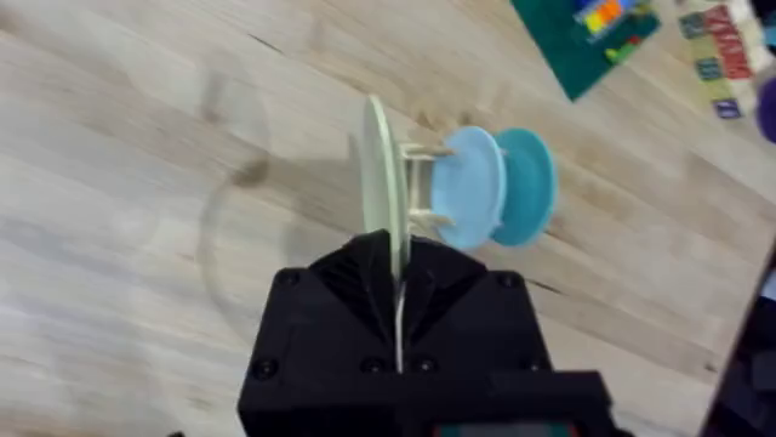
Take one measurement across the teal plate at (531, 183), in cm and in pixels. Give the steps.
Actual size ≈ 10.6 cm
Edges: (522, 245), (526, 129)
Apparent size = √((526 - 522)² + (245 - 129)²) = 116 px
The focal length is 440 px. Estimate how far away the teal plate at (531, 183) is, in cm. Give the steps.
Distance = focal length · actual size / apparent size = 440 · 10.6 / 116 = 40.2 cm
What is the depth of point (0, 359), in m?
0.368
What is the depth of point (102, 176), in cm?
38.1
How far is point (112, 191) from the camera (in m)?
0.384
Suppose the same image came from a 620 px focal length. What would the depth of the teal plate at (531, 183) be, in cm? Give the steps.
Distance = focal length · actual size / apparent size = 620 · 10.6 / 116 = 56.7 cm
